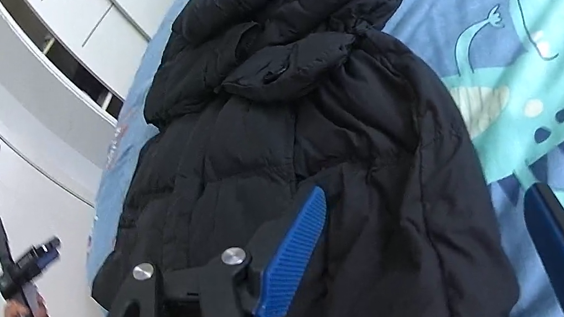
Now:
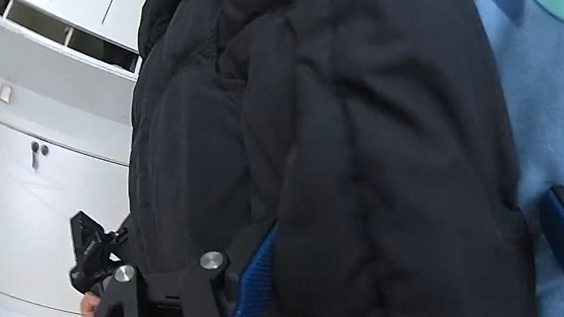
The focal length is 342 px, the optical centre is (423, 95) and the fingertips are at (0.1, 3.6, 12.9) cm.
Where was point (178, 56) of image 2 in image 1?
[244, 164]
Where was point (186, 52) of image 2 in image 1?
[256, 164]
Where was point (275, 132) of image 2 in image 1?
[368, 258]
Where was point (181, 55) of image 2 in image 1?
[249, 165]
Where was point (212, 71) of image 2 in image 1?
[293, 192]
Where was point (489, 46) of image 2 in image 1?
[495, 213]
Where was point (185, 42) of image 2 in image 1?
[254, 156]
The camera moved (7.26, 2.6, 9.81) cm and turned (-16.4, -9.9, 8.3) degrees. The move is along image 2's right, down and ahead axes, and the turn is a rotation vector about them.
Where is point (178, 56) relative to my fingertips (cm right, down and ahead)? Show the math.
Match in image 1: (244, 164)
Lens distortion: too large to triangulate
Depth ≈ 19.6 cm
Right of the camera ≈ -17.5 cm
Down from the camera ≈ -2.8 cm
Offset = (right, down, depth) − fingertips = (-17.5, -2.8, 19.6) − (0.1, 3.6, 12.9) = (-17.6, -6.4, 6.7) cm
If I closed now, would that point be between the fingertips? no
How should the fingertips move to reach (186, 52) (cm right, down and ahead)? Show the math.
Match in image 1: (256, 164)
Lens distortion: too large to triangulate
Depth ≈ 18.9 cm
Right of the camera ≈ -16.1 cm
Down from the camera ≈ -2.9 cm
Offset = (right, down, depth) − fingertips = (-16.1, -2.9, 18.9) − (0.1, 3.6, 12.9) = (-16.2, -6.5, 6.0) cm
If I closed now, would that point be between the fingertips? no
